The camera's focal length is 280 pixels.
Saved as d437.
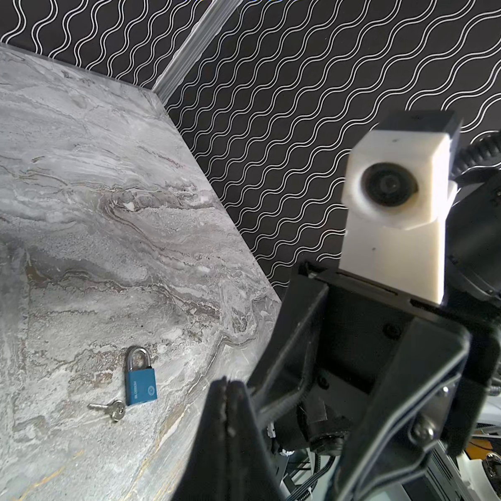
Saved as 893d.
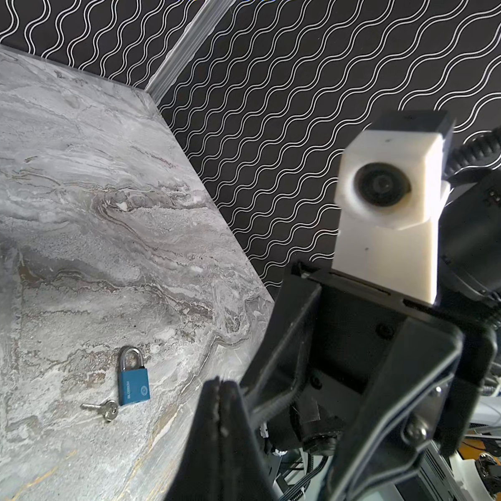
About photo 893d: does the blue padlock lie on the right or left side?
Left
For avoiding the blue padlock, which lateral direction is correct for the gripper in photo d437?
Right
